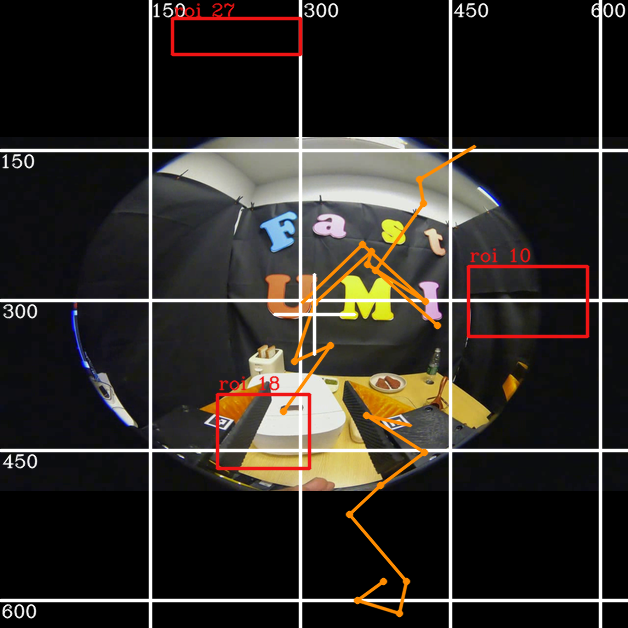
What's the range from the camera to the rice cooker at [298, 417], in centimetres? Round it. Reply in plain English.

From where the picture was taken, the rice cooker at [298, 417] is about 26 centimeters away.

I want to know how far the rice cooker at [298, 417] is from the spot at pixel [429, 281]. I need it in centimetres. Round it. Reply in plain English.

Straight-line distance, the rice cooker at [298, 417] to the spot at pixel [429, 281]: 107 centimeters.

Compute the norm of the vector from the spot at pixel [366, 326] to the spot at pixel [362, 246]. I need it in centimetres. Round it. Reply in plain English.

The Euclidean distance from the spot at pixel [366, 326] to the spot at pixel [362, 246] measures 56 centimeters.

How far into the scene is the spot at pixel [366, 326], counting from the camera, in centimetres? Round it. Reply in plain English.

The camera is separated from the spot at pixel [366, 326] by 88 centimeters.

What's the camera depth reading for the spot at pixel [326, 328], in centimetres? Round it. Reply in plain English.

By my estimate, the spot at pixel [326, 328] is 90 centimeters from the camera.

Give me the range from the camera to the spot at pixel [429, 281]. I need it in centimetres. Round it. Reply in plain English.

From the viewpoint of this photo, the spot at pixel [429, 281] is 78 centimeters away.

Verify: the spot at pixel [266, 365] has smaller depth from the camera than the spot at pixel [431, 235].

yes

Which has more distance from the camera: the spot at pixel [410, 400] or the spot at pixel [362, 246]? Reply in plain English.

Of the two, the spot at pixel [362, 246] and the spot at pixel [410, 400], the farther is the spot at pixel [362, 246].

